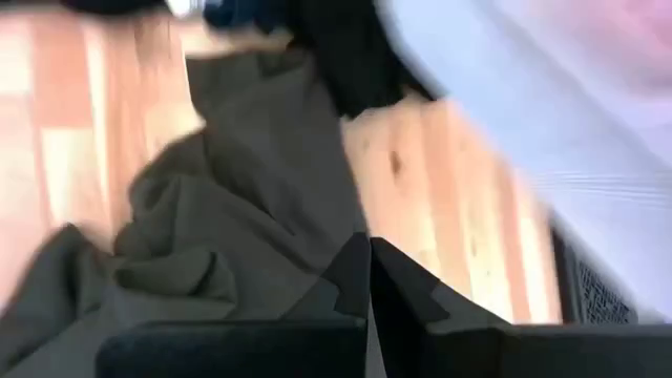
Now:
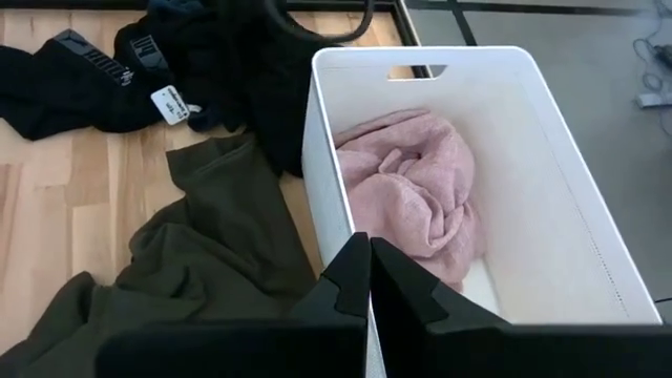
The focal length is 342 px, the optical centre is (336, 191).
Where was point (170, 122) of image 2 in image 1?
[177, 12]
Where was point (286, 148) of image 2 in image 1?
[344, 73]
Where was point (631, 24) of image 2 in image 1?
out of view
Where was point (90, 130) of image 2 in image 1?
[57, 14]
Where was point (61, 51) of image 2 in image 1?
out of view
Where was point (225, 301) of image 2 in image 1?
[265, 300]
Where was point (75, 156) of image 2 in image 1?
[37, 51]
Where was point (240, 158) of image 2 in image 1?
[282, 82]
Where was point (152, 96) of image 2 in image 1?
out of view
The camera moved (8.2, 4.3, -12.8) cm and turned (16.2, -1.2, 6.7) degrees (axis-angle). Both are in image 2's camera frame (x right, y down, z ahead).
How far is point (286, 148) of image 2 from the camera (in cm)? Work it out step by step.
Same point in image 1: (344, 73)
Lens distortion: small
With the camera's turn undone = (344, 73) rotated by (-16.2, 1.2, -6.7) degrees = (343, 173)
Disparity in x = 343 - 286 = 57 px
Pixels from centre = 343 - 336 = 7 px
Depth = (focal length * move right - pixels from centre * move ahead) / disparity = (342 * 8.2 - 7 * (-12.8)) / 57 = (2804.4 - (-89.6)) / 57 = 2894 / 57 = 50.8 cm
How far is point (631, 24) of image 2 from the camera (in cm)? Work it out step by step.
Same point in image 1: out of view, so can't triangulate
Depth by eye ≈ 230.2 cm
